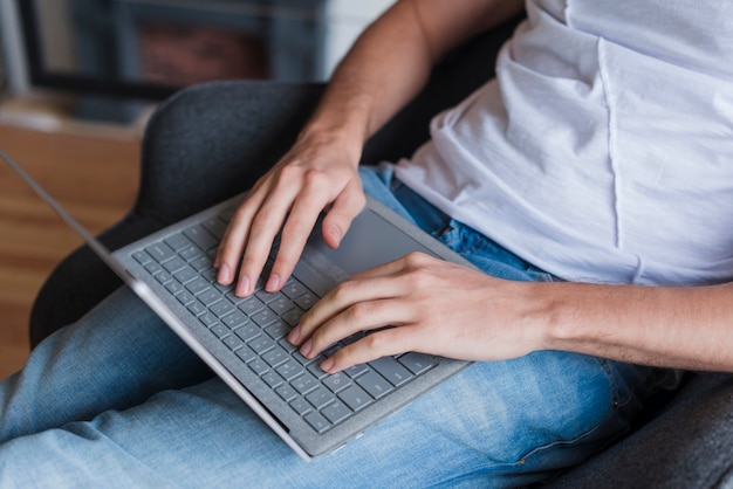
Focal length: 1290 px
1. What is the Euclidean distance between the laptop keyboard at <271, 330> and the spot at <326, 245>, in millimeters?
Just about 108mm.
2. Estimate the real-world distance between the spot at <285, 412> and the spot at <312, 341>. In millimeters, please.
Just about 62mm.
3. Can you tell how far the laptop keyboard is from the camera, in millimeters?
I'd estimate 950mm.
